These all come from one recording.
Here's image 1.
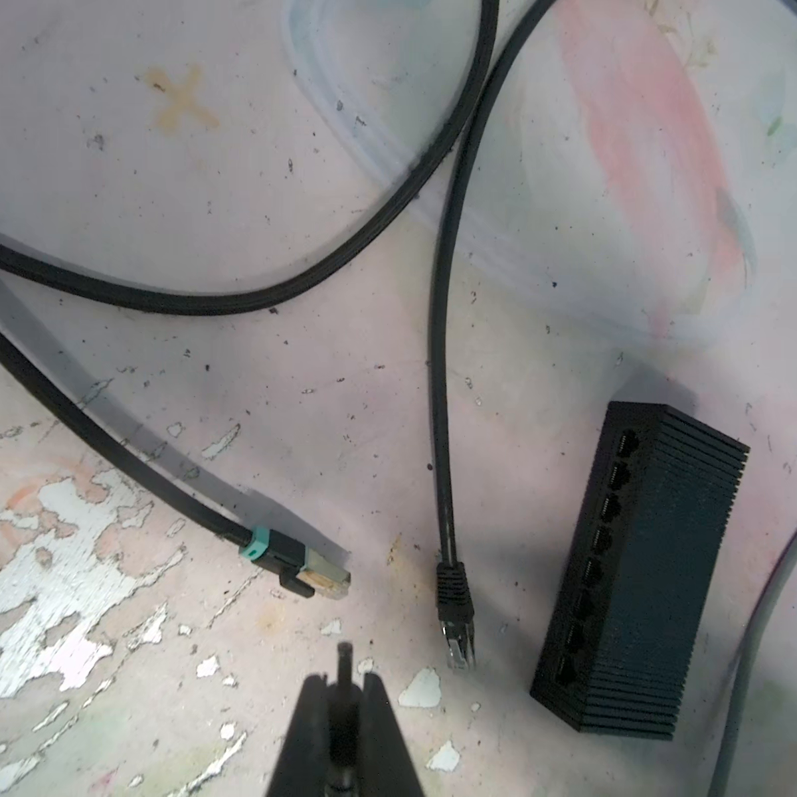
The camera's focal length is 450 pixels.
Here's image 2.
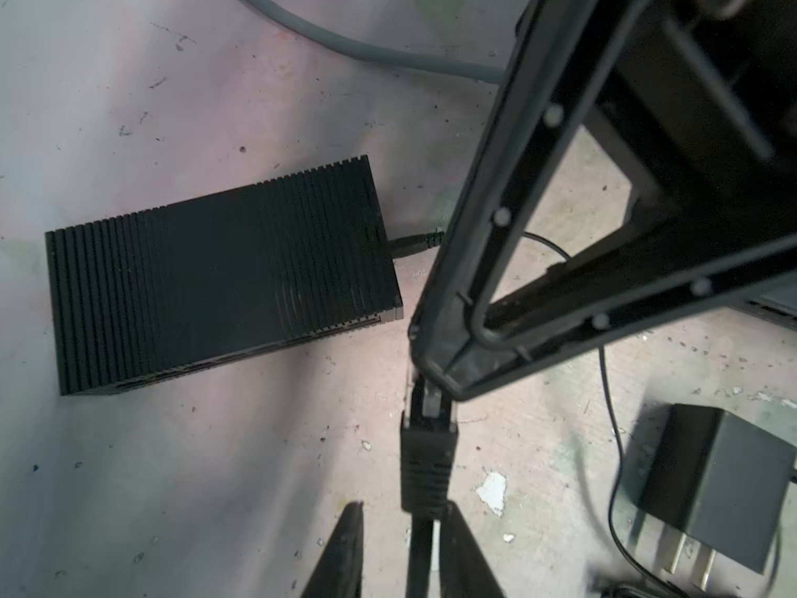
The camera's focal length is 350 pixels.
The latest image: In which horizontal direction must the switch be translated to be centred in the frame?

right

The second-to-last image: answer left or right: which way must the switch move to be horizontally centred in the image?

left

